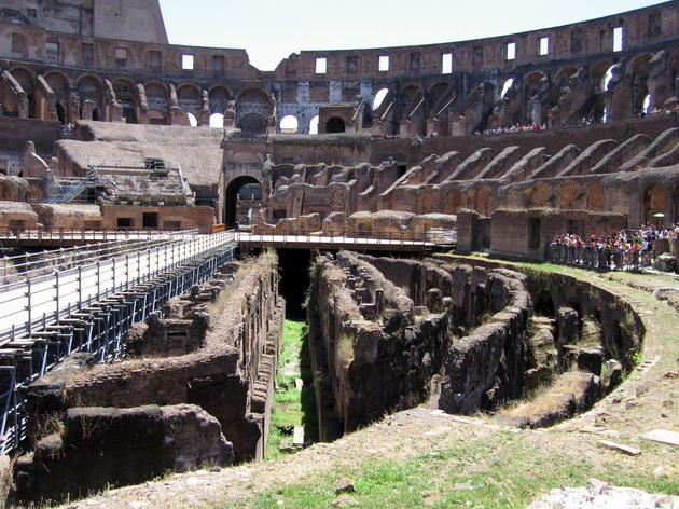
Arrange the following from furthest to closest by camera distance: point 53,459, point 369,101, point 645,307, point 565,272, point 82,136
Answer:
1. point 369,101
2. point 82,136
3. point 565,272
4. point 645,307
5. point 53,459

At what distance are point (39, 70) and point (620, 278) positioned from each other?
4782 cm

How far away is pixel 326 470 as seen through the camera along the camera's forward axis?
5961 mm

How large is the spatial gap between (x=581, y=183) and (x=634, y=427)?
84.2 ft

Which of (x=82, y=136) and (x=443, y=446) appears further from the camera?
(x=82, y=136)

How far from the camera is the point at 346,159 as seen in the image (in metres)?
50.8

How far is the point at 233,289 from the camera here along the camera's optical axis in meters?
14.8

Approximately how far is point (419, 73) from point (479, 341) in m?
49.2

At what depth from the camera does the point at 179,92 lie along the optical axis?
58.3 m

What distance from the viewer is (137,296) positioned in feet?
43.1

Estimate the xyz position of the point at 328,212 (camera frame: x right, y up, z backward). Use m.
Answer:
(-0.69, 2.55, -44.47)

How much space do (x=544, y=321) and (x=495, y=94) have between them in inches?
1569

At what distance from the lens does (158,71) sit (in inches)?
2269

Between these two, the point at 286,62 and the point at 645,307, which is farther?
the point at 286,62

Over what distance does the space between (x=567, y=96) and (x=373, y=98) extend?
16651mm

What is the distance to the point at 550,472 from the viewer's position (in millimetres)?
5699

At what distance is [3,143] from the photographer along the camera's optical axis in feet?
155

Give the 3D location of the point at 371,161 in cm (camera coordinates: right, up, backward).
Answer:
(218, 640, -4969)

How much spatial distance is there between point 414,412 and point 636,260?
14.4 meters

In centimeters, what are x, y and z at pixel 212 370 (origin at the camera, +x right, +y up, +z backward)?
(-133, -122, -761)

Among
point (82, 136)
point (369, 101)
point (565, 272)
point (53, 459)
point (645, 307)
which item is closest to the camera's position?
point (53, 459)

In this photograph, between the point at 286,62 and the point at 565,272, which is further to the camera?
the point at 286,62

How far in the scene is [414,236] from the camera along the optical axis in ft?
112
